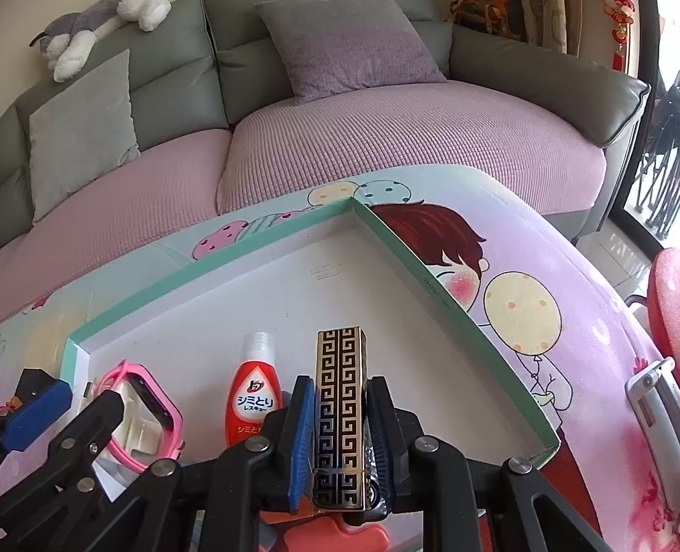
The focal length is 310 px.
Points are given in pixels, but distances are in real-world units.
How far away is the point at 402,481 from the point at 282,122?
617 millimetres

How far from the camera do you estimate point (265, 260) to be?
0.822 feet

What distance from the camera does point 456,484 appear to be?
58 millimetres

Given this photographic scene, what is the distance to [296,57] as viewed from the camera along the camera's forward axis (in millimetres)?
608

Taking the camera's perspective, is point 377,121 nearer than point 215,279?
No

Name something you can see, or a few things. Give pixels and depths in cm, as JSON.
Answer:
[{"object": "red bottle", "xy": [253, 397], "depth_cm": 13.1}]

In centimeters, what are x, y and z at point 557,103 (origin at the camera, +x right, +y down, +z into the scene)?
(50.3, -42.0, 51.0)

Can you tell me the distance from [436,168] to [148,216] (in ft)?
1.345

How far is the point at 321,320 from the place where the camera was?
0.680 ft

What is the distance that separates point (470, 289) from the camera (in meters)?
0.202

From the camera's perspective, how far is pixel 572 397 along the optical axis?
13.6cm

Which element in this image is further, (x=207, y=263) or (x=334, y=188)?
(x=334, y=188)

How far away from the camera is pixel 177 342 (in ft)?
0.693

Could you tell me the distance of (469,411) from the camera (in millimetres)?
150

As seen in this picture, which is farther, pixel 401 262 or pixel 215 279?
pixel 215 279

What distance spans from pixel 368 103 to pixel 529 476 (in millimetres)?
635

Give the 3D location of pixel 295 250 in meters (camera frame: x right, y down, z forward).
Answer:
(-0.037, -0.021, 0.257)

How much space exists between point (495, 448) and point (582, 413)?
62 mm
